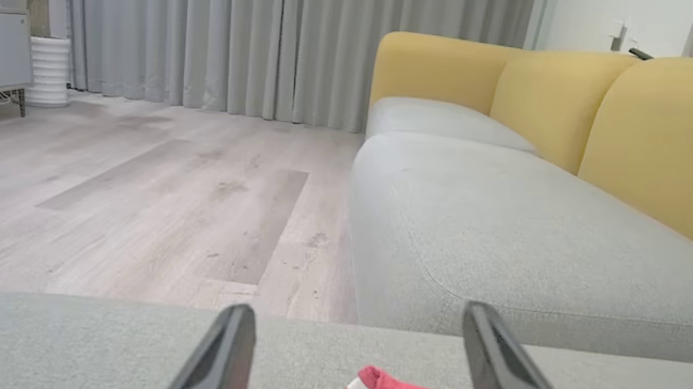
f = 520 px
Check whether the distance from the camera to point (96, 99) is below 2 metres. True or false?
Answer:
False.
How far off is point (479, 93) from whoever took this picture (metres)? Answer in a sentence.
Answer:
From the lens, point (479, 93) is about 2.77 metres away.
Determine the distance from point (96, 99) to point (680, 162). Give it in metres. Answer in a sentence.
Answer:
The actual distance between point (96, 99) and point (680, 162) is close to 3.30 metres.
Calculate the distance from point (314, 98) to point (441, 10). Give it in metres. Answer in a sentence.
Answer:
Going straight from point (314, 98) to point (441, 10) covers 0.99 metres.
How much more remote from the camera is point (441, 10) than point (680, 162) (metres)? Answer in a sentence.
Answer:
The extra depth of point (441, 10) over point (680, 162) is 2.43 metres.
